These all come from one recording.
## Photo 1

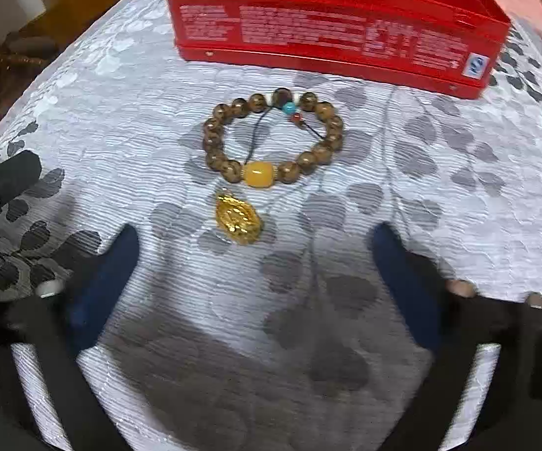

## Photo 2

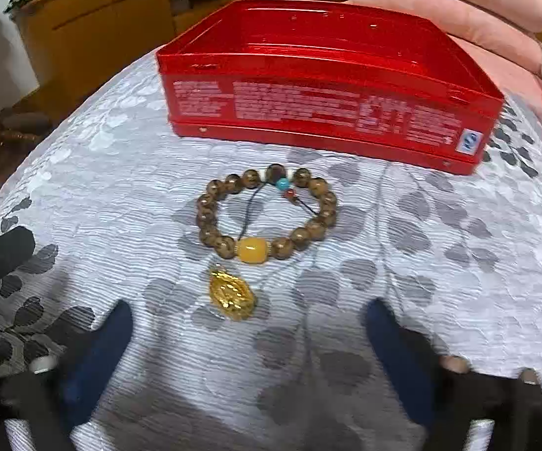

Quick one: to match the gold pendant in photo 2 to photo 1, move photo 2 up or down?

up

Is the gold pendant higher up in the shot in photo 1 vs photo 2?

yes

